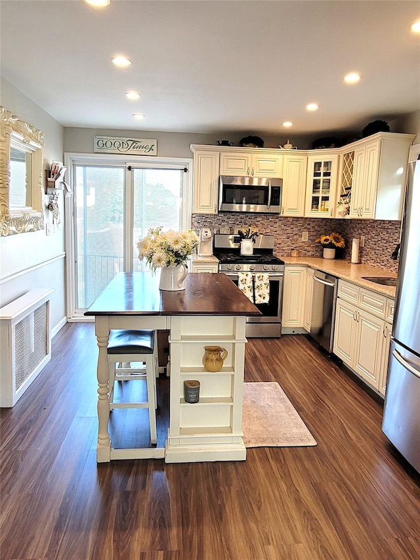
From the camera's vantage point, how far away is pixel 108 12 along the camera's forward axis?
2082 millimetres

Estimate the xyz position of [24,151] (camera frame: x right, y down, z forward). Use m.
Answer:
(-1.72, -1.19, 3.71)

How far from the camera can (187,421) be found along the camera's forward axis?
2.51m

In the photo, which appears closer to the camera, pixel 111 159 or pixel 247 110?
pixel 247 110

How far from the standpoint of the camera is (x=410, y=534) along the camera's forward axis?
192cm

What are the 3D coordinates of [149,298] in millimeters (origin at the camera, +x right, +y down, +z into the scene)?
(-390, 118, 2576)

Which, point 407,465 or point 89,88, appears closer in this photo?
point 407,465

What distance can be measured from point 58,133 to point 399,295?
166 inches

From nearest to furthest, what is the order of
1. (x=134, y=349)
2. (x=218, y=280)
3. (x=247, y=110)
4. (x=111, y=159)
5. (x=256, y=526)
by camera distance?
(x=256, y=526)
(x=134, y=349)
(x=218, y=280)
(x=247, y=110)
(x=111, y=159)

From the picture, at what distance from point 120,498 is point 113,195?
4011mm

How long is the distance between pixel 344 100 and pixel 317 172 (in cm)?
152

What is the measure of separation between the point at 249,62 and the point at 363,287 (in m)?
2.01

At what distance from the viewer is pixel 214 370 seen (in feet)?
7.98

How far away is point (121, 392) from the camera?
3324mm

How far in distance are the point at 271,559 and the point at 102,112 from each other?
13.6 feet

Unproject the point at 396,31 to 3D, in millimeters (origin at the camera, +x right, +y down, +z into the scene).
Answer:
(1031, -1369, 2213)

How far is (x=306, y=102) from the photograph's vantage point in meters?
3.61

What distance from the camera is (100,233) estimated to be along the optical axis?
211 inches

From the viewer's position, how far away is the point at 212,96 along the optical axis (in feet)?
11.5

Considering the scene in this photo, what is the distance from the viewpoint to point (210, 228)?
5.36 m

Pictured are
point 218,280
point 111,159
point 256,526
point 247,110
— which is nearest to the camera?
point 256,526

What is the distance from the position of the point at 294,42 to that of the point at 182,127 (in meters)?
2.66

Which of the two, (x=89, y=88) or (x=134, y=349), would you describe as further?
(x=89, y=88)
